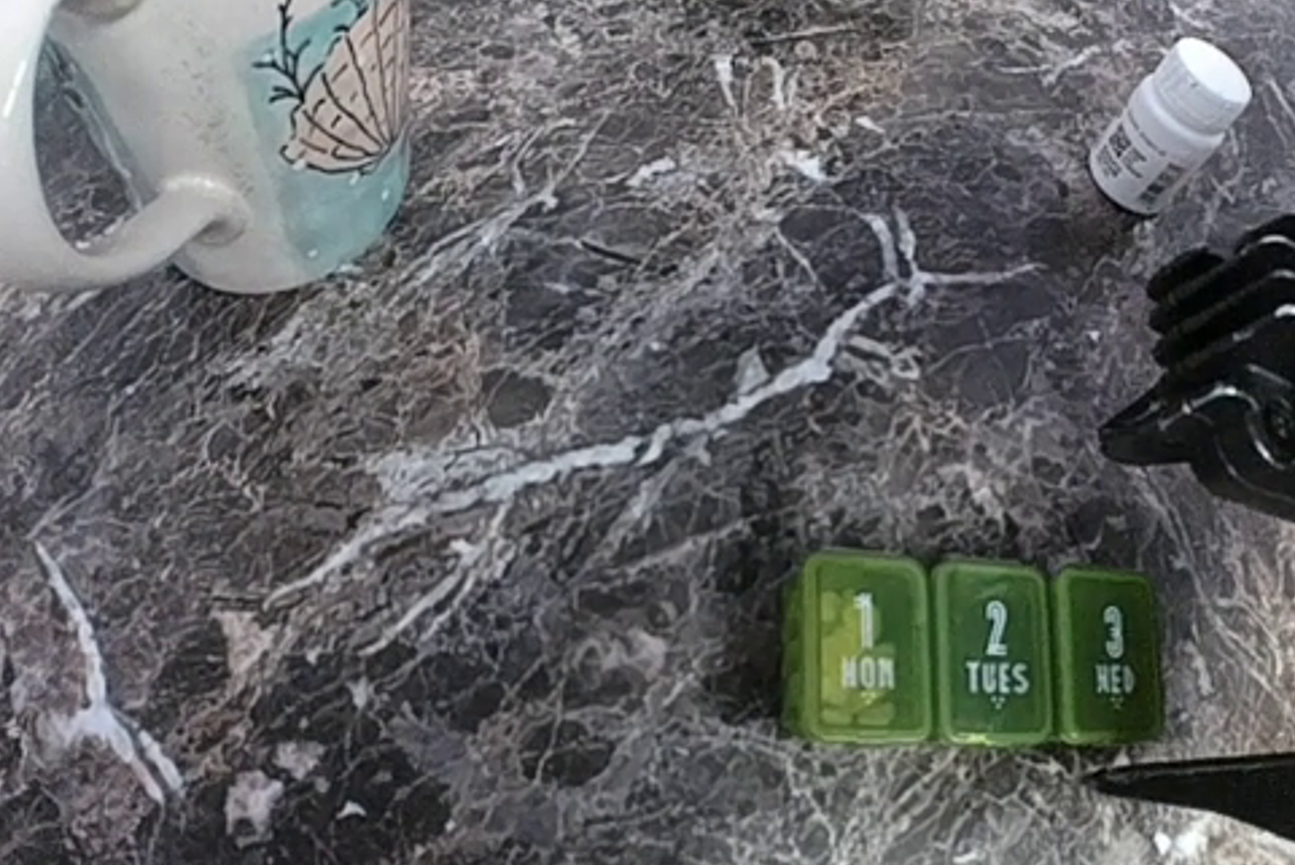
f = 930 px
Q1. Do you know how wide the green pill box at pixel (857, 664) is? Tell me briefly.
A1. The estimated width of the green pill box at pixel (857, 664) is 3.0cm.

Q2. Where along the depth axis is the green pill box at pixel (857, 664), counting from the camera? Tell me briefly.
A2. The distance from the camera to the green pill box at pixel (857, 664) is 18.3cm.

